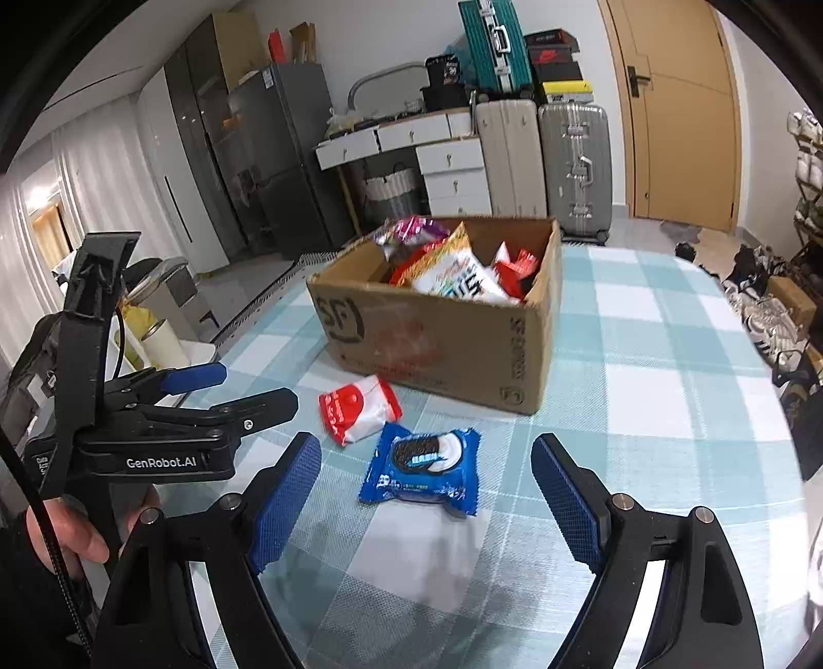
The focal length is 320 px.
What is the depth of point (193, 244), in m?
2.433
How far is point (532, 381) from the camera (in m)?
0.202
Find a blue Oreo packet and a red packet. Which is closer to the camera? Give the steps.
Blue Oreo packet: pixel (415, 468), depth: about 18.9 cm
Red packet: pixel (358, 409), depth: about 24.4 cm
Depths: 18.9 < 24.4
Answer: blue Oreo packet
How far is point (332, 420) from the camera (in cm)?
23.9
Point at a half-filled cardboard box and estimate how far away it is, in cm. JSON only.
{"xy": [472, 351], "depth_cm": 20.8}
